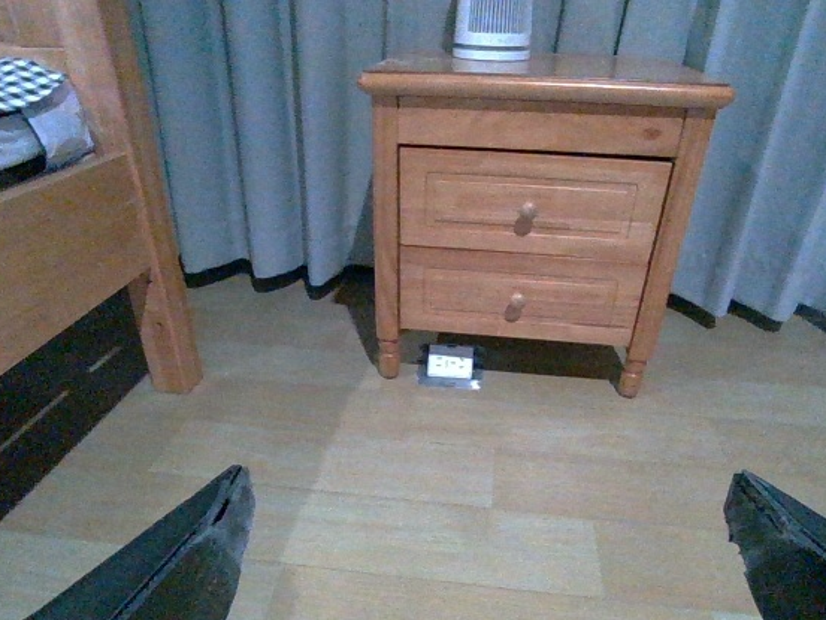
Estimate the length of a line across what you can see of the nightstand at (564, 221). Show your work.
Actual size ≈ 43.8 cm
Opposite edges: (374, 206), (685, 232)
Size in the image = √((685 - 374)² + (232 - 206)²) = 312 px
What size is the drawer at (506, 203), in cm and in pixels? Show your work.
Actual size ≈ 36.3 cm
Opposite edges: (401, 197), (659, 212)
Size in the image = √((659 - 401)² + (212 - 197)²) = 258 px
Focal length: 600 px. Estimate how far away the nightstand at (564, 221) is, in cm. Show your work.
Distance from the camera = focal length · actual size / size in the image = 600 · 43.8 / 312 = 84.2 cm
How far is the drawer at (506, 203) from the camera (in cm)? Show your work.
Distance from the camera = focal length · actual size / size in the image = 600 · 36.3 / 258 = 84.4 cm
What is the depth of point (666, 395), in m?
1.035
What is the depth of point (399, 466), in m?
0.869
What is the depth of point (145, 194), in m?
0.800
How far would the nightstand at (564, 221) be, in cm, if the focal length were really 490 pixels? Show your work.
Distance from the camera = focal length · actual size / size in the image = 490 · 43.8 / 312 = 68.8 cm
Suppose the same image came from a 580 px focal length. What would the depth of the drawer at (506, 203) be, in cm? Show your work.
Distance from the camera = focal length · actual size / size in the image = 580 · 36.3 / 258 = 81.6 cm
